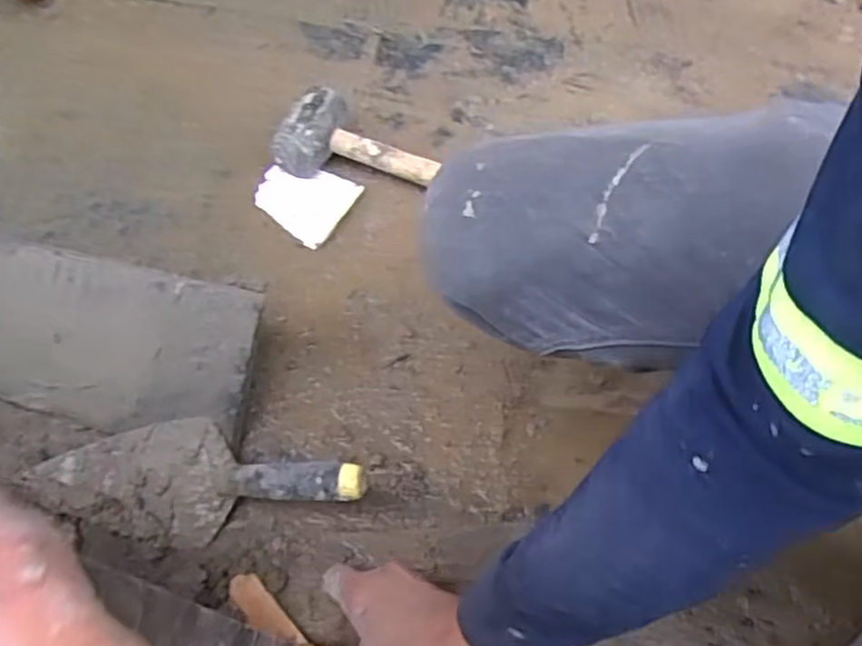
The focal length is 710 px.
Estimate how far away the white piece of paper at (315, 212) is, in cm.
79.0
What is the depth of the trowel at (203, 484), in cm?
61.0
